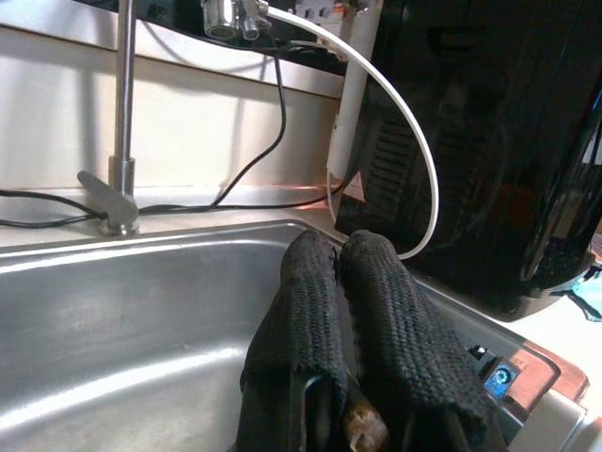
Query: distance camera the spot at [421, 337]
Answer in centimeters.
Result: 6.0 cm
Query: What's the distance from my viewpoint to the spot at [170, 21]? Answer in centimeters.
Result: 43.8 cm
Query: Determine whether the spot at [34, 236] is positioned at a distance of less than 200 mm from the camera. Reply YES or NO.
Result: NO
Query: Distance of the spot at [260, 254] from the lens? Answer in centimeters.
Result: 52.1 cm
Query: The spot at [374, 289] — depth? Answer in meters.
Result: 0.070 m
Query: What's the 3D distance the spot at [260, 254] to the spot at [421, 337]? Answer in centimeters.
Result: 46.8 cm
